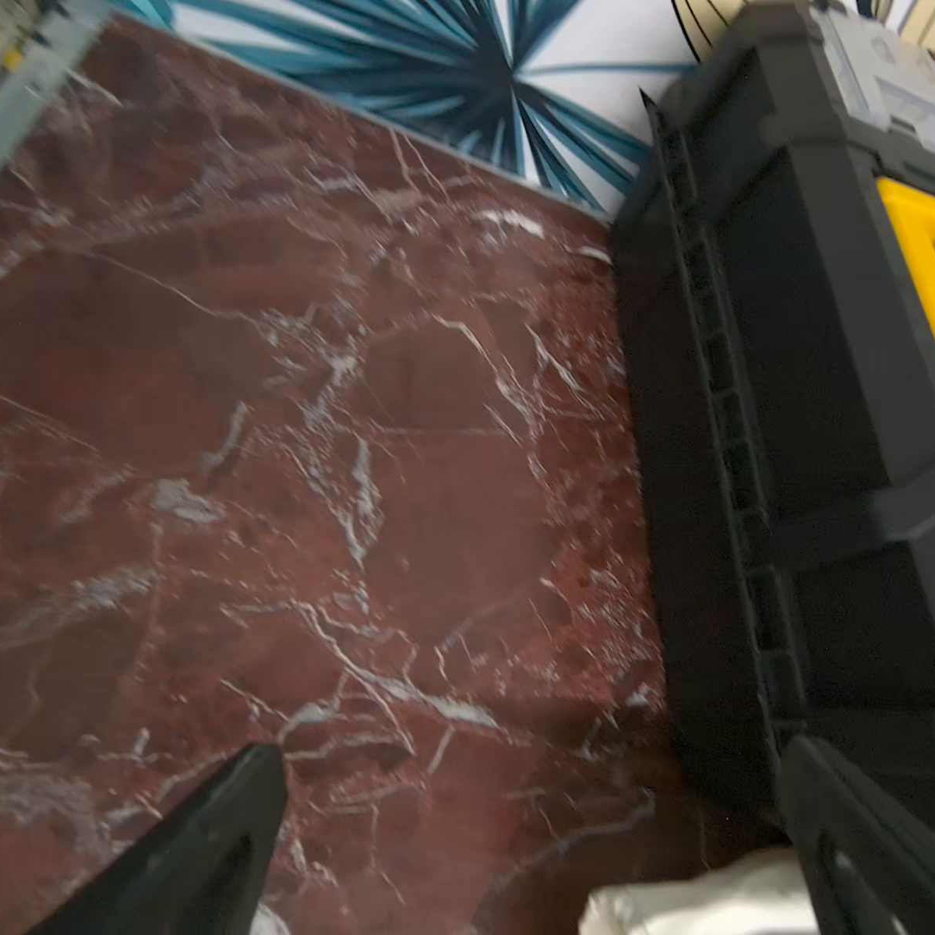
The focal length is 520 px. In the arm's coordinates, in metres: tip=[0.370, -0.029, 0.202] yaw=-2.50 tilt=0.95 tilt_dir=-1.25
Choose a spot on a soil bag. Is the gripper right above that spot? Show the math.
Soil bag: pixel (690, 898)
Going straight down, the gripper lands at: (372, 731)
Error right in the picture ≈ 0.105 m
Error up in the picture ≈ -0.051 m
Picture right, in the arm's axes = (cos(yaw), sin(yaw)) = (cos(-2.50), sin(-2.50)) = (-0.801, -0.598)
Picture up, in the arm's axes = (-sin(yaw), cos(yaw)) = (0.598, -0.801)
Move = error right × picture right + error up × picture up = 0.105 × (-0.801, -0.598) + (-0.051) × (0.598, -0.801) = (-0.115, -0.022) m
Goal = tip + move = (0.370, -0.029) + (-0.115, -0.022) = (0.255, -0.051) m
Length of the move = √((-0.115)² + (-0.022)²) = 0.117 m
Lined up (within 0.02 m)? 0.117 ≥ 0.02, so no
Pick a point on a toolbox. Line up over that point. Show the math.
Toolbox: pixel (837, 406)
Going straight down, the gripper lands at: (372, 731)
Error right in the picture ≈ 0.146 m
Error up in the picture ≈ 0.115 m
Picture right, in the arm's axes = (cos(yaw), sin(yaw)) = (cos(-2.50), sin(-2.50)) = (-0.801, -0.598)
Picture up, in the arm's axes = (-sin(yaw), cos(yaw)) = (0.598, -0.801)
Move = error right × picture right + error up × picture up = 0.146 × (-0.801, -0.598) + 0.115 × (0.598, -0.801) = (-0.048, -0.179) m
Goal = tip + move = (0.370, -0.029) + (-0.048, -0.179) = (0.322, -0.208) m
Length of the move = √((-0.048)² + (-0.179)²) = 0.185 m
Already lined up (within 0.02 m)? 0.185 ≥ 0.02, so no
